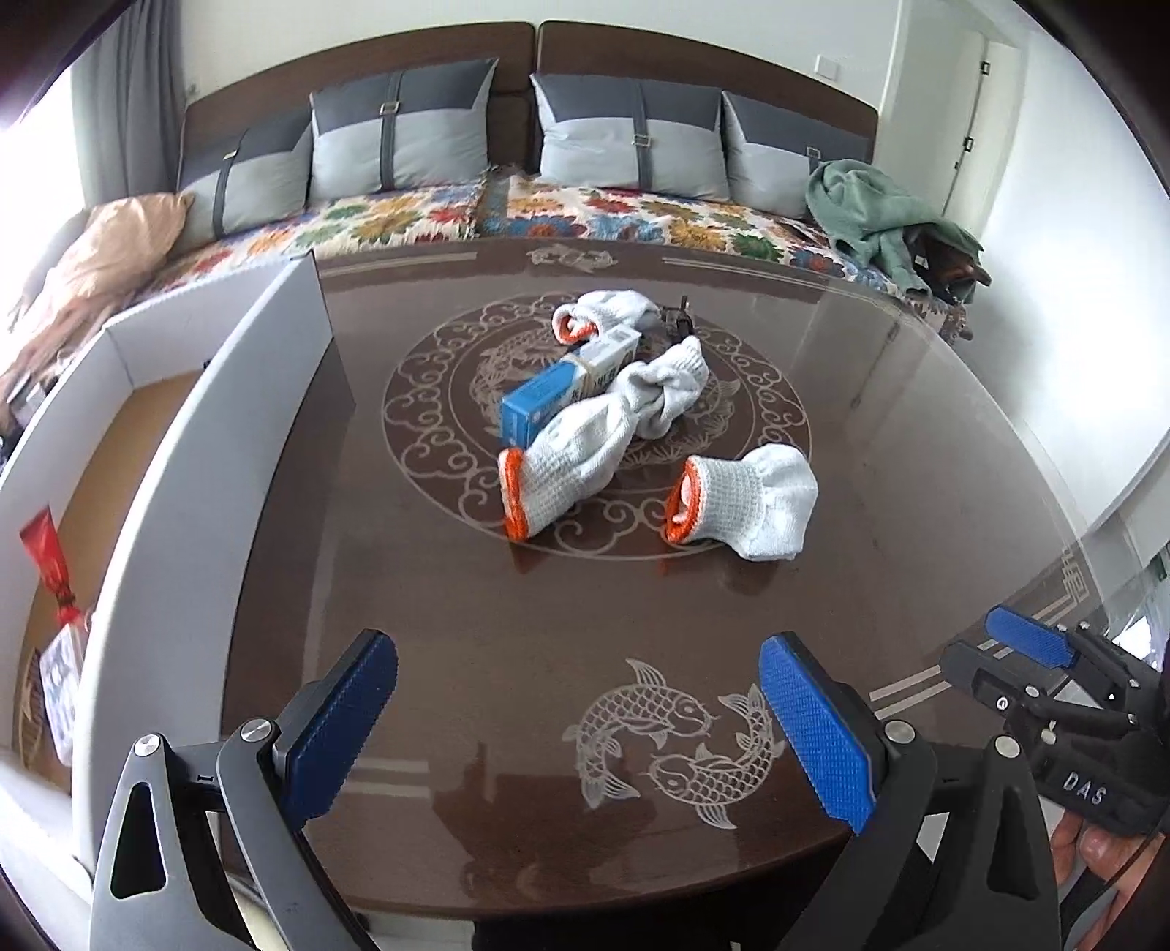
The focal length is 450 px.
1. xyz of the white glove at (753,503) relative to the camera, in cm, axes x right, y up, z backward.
(10.8, 0.3, -25.4)
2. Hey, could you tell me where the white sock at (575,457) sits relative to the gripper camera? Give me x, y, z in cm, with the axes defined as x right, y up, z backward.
(0.1, 2.8, -25.5)
